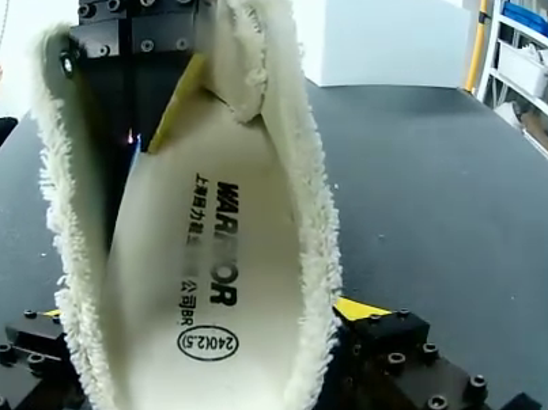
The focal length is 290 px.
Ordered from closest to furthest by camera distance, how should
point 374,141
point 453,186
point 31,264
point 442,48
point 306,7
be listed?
1. point 31,264
2. point 453,186
3. point 374,141
4. point 306,7
5. point 442,48

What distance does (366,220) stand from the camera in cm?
16.4

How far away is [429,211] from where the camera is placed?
174 millimetres

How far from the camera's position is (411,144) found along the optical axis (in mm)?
233

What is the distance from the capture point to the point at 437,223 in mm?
166

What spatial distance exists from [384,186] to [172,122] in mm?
148

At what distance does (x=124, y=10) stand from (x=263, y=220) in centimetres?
8.2

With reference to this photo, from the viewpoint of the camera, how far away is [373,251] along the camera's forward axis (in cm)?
14.8

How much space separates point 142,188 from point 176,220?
0.016 m

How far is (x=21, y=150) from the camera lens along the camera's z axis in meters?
0.202

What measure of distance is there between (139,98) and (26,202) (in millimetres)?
155

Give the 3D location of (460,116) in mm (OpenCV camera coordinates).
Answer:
(247, -109, 301)

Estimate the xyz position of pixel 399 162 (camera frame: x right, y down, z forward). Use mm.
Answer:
(100, -33, 211)

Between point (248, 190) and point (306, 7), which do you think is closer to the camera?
point (248, 190)

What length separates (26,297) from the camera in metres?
0.102

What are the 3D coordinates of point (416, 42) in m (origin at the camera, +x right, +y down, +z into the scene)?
(0.204, -0.211, 0.307)

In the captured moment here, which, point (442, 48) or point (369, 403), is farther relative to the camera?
point (442, 48)

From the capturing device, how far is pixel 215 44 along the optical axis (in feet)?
0.278

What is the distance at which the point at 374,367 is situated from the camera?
2.73 inches

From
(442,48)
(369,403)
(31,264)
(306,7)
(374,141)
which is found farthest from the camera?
(442,48)

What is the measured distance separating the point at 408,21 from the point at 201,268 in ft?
1.239

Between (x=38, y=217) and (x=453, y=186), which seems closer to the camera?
(x=38, y=217)

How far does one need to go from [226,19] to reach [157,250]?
7.8cm
